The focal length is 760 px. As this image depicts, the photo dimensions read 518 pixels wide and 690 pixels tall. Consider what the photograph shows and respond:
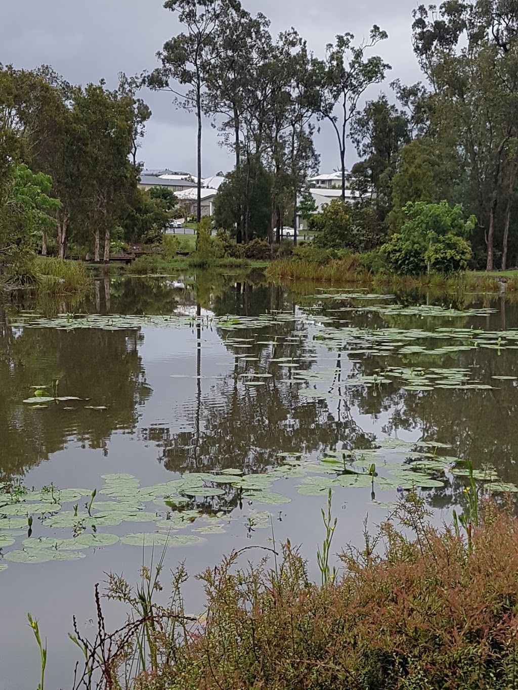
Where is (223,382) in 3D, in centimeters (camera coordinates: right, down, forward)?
(-37, 39, 794)

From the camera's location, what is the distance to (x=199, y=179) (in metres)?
42.2

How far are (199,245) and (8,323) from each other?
1052 inches

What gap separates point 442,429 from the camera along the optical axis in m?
6.09

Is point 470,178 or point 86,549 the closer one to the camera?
point 86,549

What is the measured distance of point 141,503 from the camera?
427cm

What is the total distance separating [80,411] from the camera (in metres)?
6.58

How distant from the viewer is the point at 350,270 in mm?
29078

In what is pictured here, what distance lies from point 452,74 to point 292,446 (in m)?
33.5

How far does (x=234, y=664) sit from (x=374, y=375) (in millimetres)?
6303

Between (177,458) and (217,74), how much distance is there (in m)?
38.8

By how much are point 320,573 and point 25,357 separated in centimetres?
687

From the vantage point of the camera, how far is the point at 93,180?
117 ft

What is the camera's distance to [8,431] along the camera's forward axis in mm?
5871

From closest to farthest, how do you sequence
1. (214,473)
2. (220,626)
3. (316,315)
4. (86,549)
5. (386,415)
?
1. (220,626)
2. (86,549)
3. (214,473)
4. (386,415)
5. (316,315)

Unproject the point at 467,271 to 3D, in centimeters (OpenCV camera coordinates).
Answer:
(691, -243, 2511)

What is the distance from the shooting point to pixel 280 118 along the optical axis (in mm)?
43438

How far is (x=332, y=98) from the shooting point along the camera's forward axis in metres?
44.0

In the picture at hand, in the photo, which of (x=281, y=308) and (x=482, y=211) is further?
(x=482, y=211)

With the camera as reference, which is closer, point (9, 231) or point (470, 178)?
point (9, 231)

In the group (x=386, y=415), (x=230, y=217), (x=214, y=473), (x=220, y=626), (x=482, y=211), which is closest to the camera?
(x=220, y=626)

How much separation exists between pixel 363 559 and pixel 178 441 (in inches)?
115

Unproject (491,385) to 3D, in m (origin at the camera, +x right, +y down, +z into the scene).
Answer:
(2.39, 0.42, 7.77)
